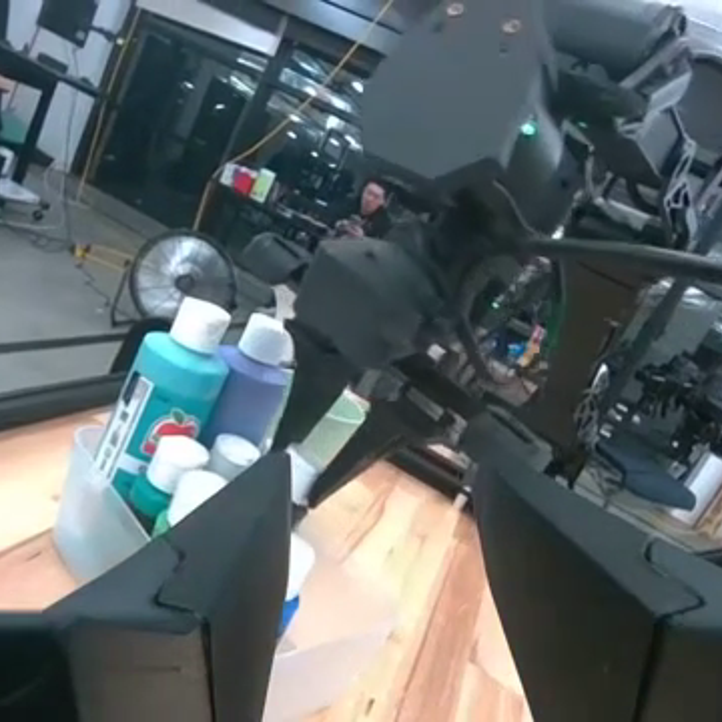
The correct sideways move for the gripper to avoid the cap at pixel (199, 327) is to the right.
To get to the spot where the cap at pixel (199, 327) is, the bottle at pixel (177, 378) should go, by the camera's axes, 1.0 centimeters to the right, 2.7 centimeters up and 0.7 centimeters forward.
